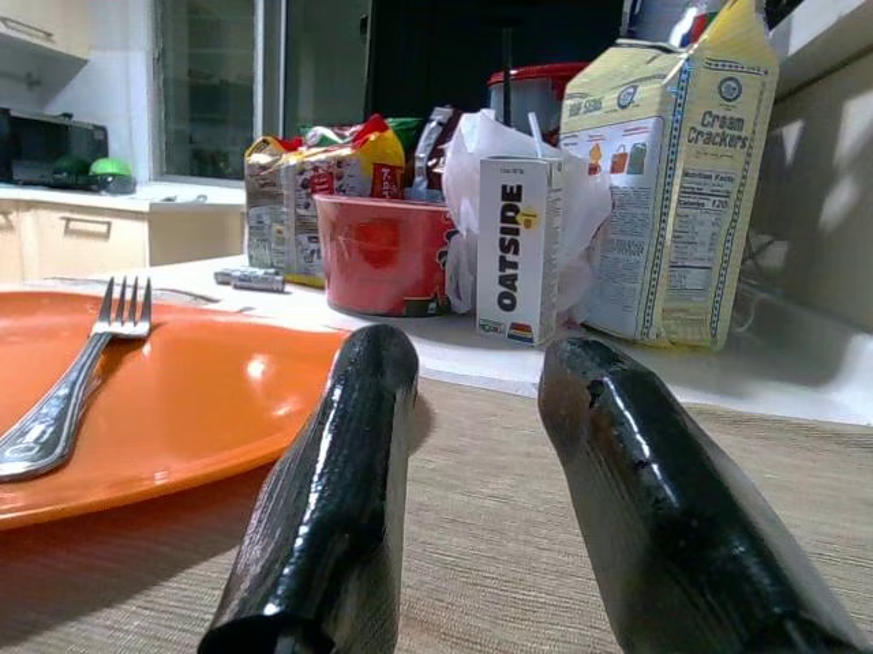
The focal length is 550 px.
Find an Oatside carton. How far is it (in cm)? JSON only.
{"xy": [520, 190], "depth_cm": 33.5}
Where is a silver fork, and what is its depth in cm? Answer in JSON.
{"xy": [37, 443], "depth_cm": 16.2}
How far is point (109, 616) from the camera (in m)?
0.11
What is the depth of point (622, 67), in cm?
41.9
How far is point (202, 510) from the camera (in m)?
0.14
